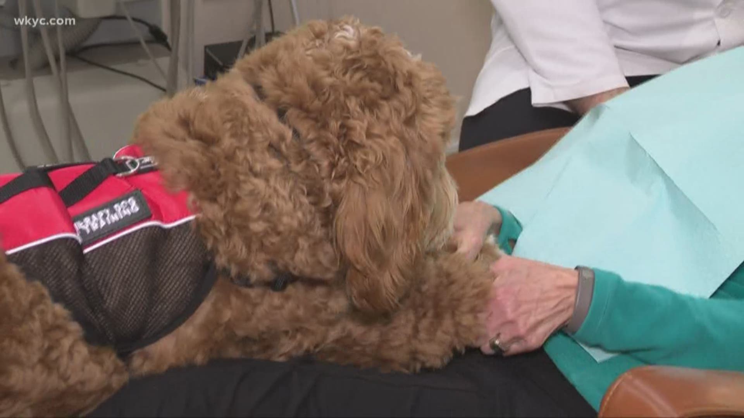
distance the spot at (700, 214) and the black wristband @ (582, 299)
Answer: approximately 16.5 centimeters
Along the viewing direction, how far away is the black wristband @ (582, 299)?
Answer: approximately 101.4 centimeters
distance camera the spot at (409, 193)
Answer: approximately 94.9 centimeters
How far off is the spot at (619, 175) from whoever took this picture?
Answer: approximately 114.6 centimeters
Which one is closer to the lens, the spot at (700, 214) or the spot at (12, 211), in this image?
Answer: the spot at (12, 211)
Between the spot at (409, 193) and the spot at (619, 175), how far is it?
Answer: approximately 29.4 centimeters
